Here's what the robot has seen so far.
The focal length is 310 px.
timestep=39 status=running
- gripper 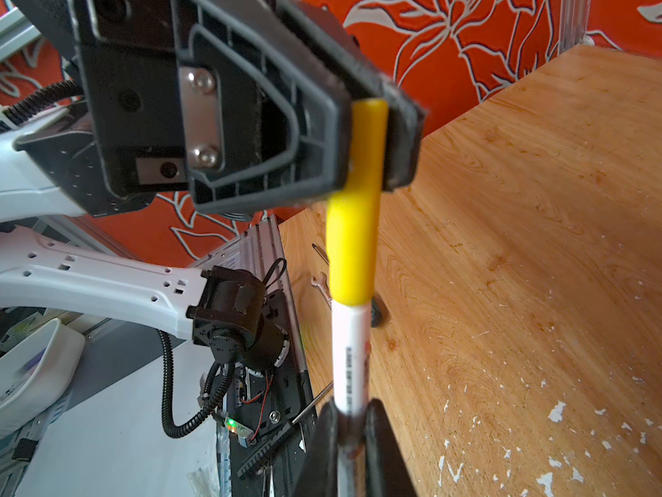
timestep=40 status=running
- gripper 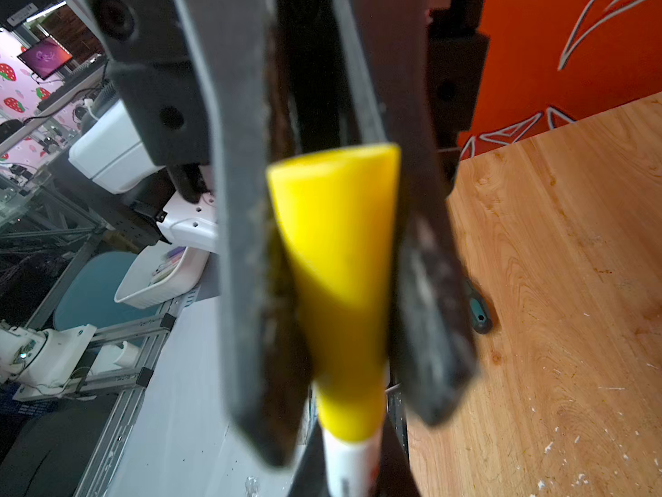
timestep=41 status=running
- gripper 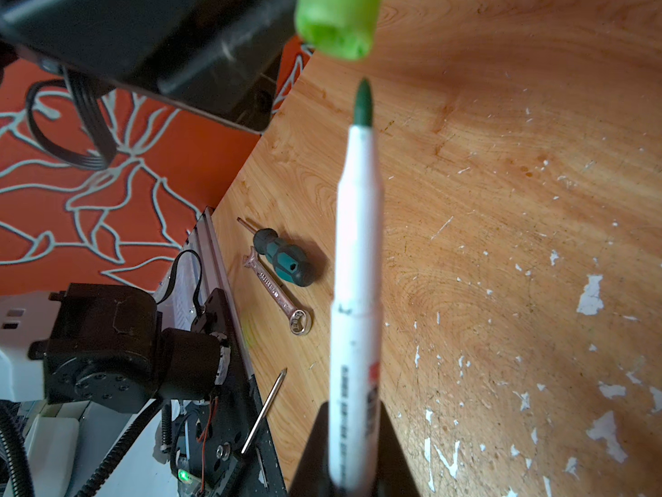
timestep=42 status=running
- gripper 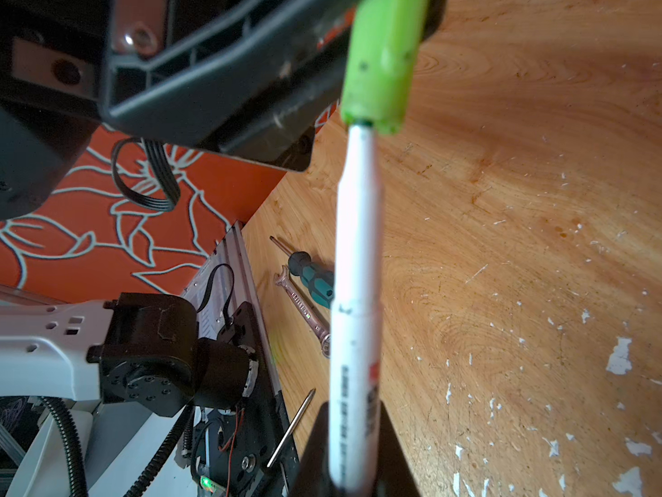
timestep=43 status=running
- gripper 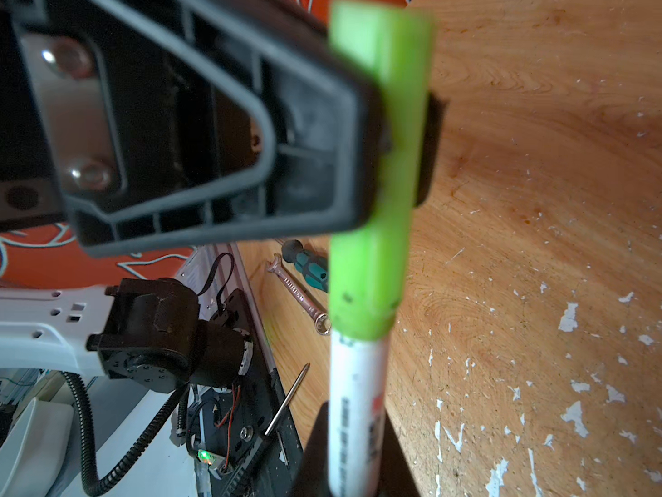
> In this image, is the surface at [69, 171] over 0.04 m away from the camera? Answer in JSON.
{"estimate": true}
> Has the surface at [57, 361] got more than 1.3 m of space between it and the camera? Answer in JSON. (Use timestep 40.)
{"estimate": false}
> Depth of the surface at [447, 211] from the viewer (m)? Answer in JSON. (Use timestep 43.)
{"estimate_m": 0.289}
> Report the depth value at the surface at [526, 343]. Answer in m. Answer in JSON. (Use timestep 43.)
{"estimate_m": 0.204}
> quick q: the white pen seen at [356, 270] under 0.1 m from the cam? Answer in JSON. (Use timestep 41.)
{"estimate": true}
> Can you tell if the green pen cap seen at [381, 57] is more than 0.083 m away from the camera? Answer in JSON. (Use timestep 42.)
{"estimate": false}
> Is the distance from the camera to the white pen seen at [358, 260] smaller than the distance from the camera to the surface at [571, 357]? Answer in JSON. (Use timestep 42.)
{"estimate": true}
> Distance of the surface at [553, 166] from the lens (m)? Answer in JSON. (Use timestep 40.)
{"estimate_m": 0.456}
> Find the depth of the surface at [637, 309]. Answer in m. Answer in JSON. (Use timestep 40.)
{"estimate_m": 0.310}
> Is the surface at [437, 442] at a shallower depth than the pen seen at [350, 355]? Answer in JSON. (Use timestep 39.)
{"estimate": false}
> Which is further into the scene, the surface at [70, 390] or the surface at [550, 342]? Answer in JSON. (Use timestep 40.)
{"estimate": "surface at [70, 390]"}
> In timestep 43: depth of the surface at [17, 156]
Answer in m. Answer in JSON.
{"estimate_m": 0.077}
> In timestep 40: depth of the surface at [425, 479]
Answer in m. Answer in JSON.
{"estimate_m": 0.325}
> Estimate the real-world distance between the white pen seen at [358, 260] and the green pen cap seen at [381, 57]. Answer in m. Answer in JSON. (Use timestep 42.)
{"estimate_m": 0.030}
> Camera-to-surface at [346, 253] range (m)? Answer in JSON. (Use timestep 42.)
{"estimate_m": 0.054}
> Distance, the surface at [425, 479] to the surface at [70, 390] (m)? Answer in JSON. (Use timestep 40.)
{"estimate_m": 0.764}
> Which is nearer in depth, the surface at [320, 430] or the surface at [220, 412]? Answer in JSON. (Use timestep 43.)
{"estimate": "surface at [320, 430]"}
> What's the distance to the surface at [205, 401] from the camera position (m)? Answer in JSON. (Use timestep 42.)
{"estimate_m": 0.322}
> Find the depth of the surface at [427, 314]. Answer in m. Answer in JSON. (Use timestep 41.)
{"estimate_m": 0.201}
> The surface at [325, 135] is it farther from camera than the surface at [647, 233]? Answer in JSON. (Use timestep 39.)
{"estimate": false}
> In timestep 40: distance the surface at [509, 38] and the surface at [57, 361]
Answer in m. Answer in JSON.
{"estimate_m": 1.073}
